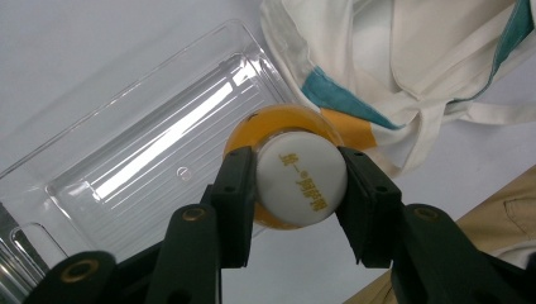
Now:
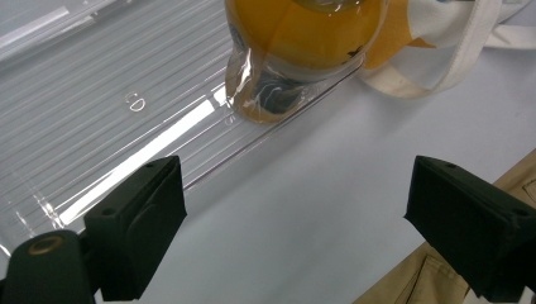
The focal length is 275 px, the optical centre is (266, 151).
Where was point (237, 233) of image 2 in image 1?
[256, 261]
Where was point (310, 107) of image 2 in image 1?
hidden
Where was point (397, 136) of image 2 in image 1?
hidden
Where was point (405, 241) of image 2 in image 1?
hidden
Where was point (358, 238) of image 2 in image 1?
[343, 264]
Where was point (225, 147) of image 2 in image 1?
hidden
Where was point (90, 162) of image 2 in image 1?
[157, 215]
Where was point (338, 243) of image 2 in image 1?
[327, 267]
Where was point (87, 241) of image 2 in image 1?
on the gripper
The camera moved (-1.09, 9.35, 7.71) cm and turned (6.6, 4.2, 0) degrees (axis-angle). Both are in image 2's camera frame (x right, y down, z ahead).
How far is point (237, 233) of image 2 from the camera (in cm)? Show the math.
Same point in image 1: (256, 261)
Lens distortion: small
With the camera's turn undone = (256, 261) rotated by (-6.6, -4.2, 0) degrees = (235, 300)
Parallax in y = 300 − 233 = 67 px
Pixels from centre = 300 − 151 = 149 px
Depth = (focal length × move down − pixels from centre × move ahead) ÷ parallax = (275 × 9.35 − 149 × 7.71) ÷ 67 = (2571.25 − 1148.79) ÷ 67 = 1422.46 ÷ 67 = 21.2 cm
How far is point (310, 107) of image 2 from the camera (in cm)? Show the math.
Same point in image 1: hidden, so can't triangulate
Estimated depth ≈ 22.6 cm
